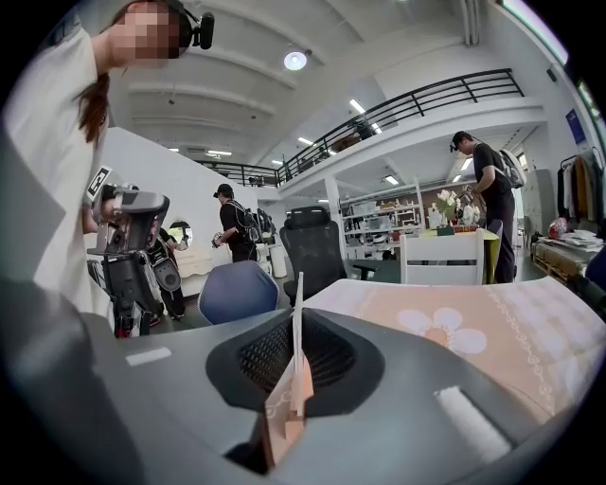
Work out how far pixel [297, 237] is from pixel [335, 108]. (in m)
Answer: around 5.98 m
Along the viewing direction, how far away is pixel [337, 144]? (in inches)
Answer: around 143 in
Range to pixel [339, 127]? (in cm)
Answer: around 324 cm
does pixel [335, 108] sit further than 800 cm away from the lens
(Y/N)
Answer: N
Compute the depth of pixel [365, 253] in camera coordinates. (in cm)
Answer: around 391 cm
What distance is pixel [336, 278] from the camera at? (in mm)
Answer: around 1174 mm
